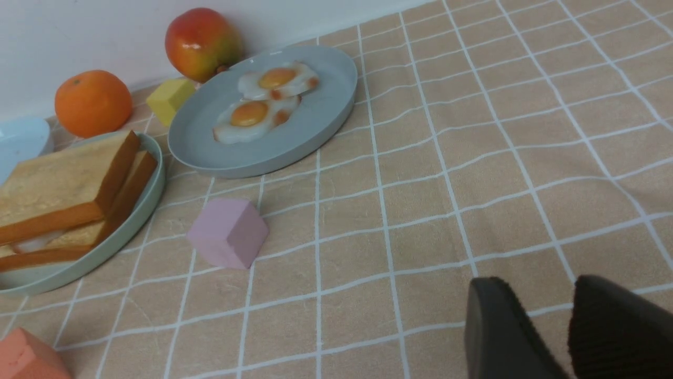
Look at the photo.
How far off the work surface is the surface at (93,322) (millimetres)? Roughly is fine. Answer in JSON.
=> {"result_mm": 0}
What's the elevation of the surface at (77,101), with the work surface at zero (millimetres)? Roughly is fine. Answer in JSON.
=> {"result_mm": 50}
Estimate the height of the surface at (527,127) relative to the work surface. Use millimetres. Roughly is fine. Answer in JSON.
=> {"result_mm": 0}
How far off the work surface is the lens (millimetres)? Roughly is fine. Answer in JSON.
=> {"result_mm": 234}
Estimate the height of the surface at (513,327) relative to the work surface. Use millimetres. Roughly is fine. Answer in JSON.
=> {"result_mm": 152}
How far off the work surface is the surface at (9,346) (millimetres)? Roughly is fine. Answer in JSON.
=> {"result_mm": 33}
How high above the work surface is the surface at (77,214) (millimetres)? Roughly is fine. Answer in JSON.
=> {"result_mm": 39}
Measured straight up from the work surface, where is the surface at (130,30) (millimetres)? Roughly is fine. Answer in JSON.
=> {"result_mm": 67}
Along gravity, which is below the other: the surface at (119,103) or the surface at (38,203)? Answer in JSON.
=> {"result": "surface at (119,103)"}
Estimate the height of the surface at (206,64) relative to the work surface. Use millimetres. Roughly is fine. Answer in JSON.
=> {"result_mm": 36}
